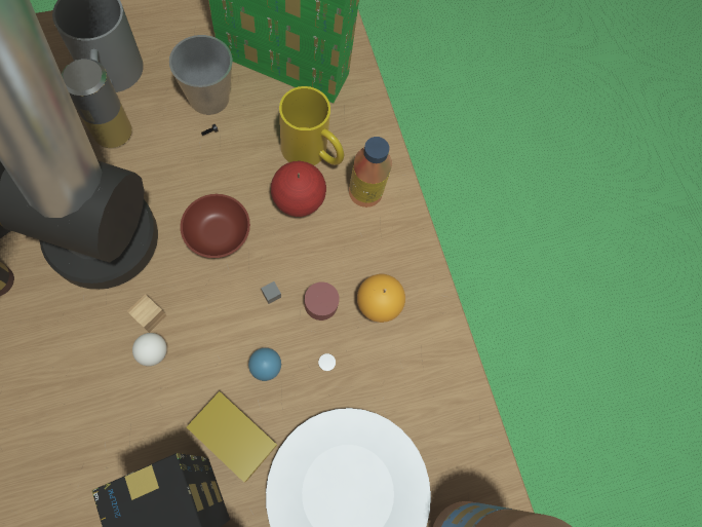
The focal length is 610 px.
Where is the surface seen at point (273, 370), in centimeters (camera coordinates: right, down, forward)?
(-9.2, 12.7, 73.3)

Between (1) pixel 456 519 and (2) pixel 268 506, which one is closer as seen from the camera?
(1) pixel 456 519

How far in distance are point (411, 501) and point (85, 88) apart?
0.616 meters

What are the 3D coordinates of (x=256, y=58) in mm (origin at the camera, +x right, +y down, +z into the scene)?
(-136, -294, 869)

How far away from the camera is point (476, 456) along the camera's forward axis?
0.755 m

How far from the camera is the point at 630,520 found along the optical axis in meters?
1.501

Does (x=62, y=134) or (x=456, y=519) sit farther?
(x=456, y=519)

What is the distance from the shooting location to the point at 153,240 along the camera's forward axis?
2.561 ft

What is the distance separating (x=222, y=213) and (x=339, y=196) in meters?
0.161

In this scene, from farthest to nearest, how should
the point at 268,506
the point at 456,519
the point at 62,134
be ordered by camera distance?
the point at 268,506 > the point at 456,519 > the point at 62,134

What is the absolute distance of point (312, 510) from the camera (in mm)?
716

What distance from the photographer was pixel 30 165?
0.553 meters

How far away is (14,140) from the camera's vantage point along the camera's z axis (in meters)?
0.518

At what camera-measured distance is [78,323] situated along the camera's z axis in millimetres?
763

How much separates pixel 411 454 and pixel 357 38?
1.996 ft

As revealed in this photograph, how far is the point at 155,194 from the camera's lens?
826mm

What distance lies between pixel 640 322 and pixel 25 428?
1495 mm
